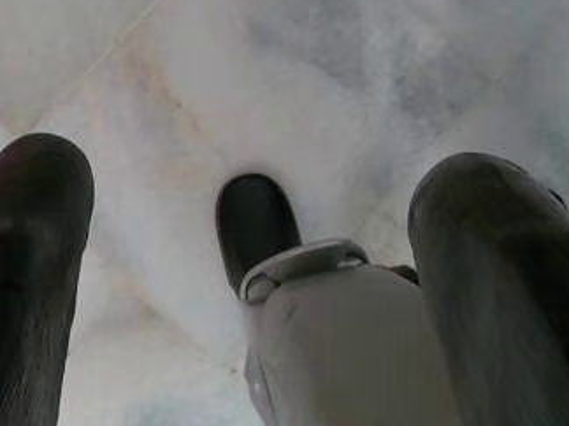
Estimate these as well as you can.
distance camera the point at (4, 116)
Options: 0.335 m | 1.117 m | 0.183 m | 0.612 m
-> 0.612 m
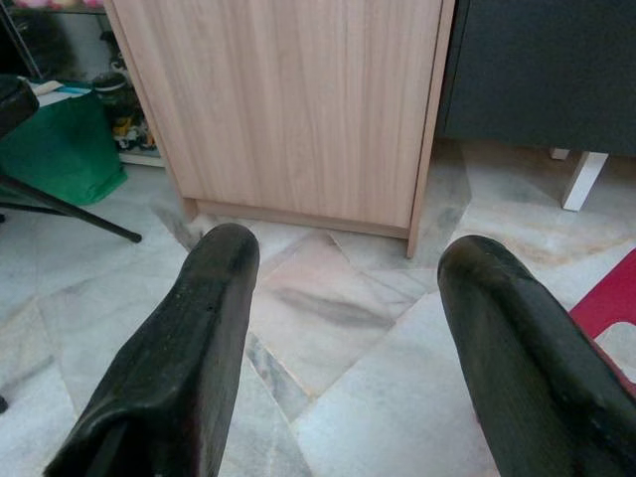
distance camera the point at (76, 408)
Options: 0.346 m | 0.174 m | 1.376 m | 0.690 m
-> 0.690 m
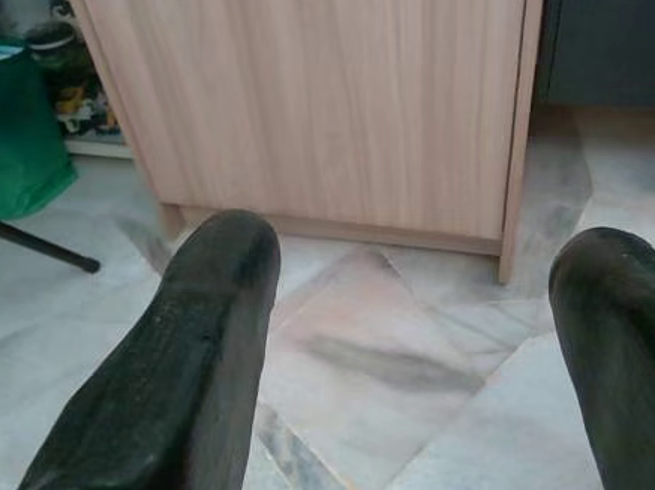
distance camera the point at (484, 101)
Options: 1.226 m | 0.708 m | 0.408 m
-> 0.708 m
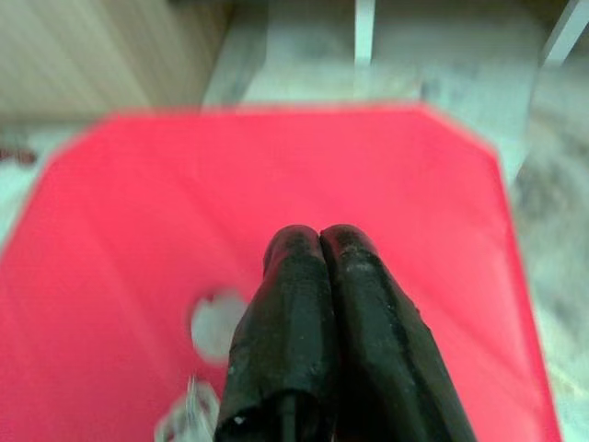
distance camera the point at (179, 411)
Options: 0.138 m | 0.074 m
-> 0.138 m
